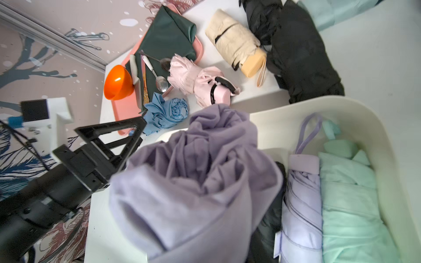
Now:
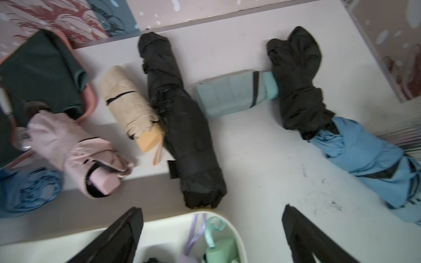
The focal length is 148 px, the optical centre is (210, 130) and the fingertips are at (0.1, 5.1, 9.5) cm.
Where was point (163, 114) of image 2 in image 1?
[264, 38]
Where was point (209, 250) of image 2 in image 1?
[329, 142]
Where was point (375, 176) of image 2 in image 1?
out of view
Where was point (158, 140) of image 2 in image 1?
[262, 62]
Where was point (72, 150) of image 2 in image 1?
[199, 75]
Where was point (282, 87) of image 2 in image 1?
out of view
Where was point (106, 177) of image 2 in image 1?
[225, 91]
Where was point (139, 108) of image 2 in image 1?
[243, 35]
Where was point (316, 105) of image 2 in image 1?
out of view
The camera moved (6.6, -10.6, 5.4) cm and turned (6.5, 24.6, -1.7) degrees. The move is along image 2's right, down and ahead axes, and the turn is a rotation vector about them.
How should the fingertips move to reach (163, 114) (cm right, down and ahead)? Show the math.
Match in image 1: (264, 38)
Lens distortion: small, but non-square pixels can throw off triangulation
Depth by eye ≈ 26.9 cm
Right of the camera ≈ -8.8 cm
Down from the camera ≈ -2.7 cm
From the fingertips = (right, down, depth) - fingertips = (-8.8, -2.7, 26.9) - (0.1, 5.1, 9.5) = (-8.9, -7.8, 17.4) cm
Between the fingers? no
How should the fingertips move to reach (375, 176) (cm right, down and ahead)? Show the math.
Match in image 1: out of view, so can't triangulate
Depth by eye ≈ 20.9 cm
Right of the camera ≈ 23.4 cm
Down from the camera ≈ 6.1 cm
From the fingertips = (right, down, depth) - fingertips = (23.4, 6.1, 20.9) - (0.1, 5.1, 9.5) = (23.3, 1.0, 11.4) cm
Between the fingers? no
